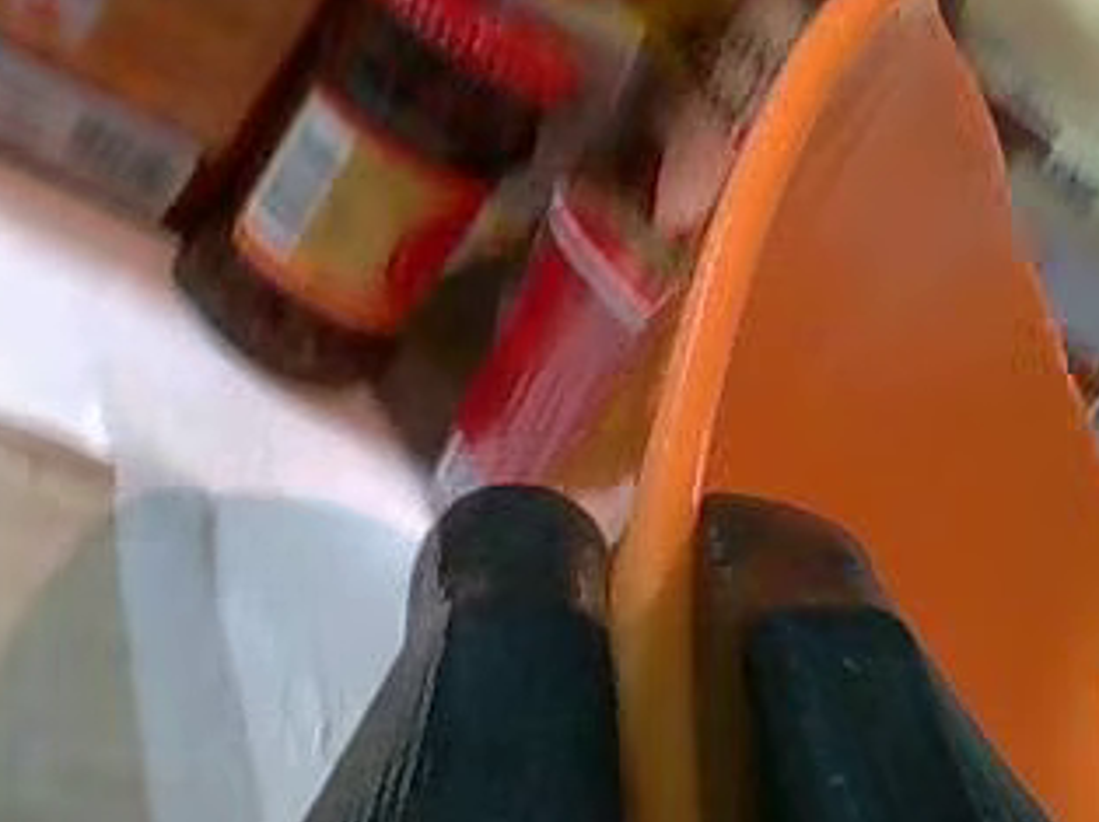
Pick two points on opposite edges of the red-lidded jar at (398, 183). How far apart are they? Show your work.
Physical size ~ 5.3 cm
Edge pixels: (294, 112), (467, 231)
Apparent size = sqrt((467 - 294)**2 + (231 - 112)**2) = 210 px
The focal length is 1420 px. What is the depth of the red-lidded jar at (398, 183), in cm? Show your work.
Depth = focal length * physical size / apparent size = 1420 * 5.3 / 210 = 35.8 cm
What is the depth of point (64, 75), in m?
0.37
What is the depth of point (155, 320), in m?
0.36
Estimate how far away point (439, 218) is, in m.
0.36
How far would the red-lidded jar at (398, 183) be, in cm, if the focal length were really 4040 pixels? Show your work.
Depth = focal length * physical size / apparent size = 4040 * 5.3 / 210 = 102.0 cm
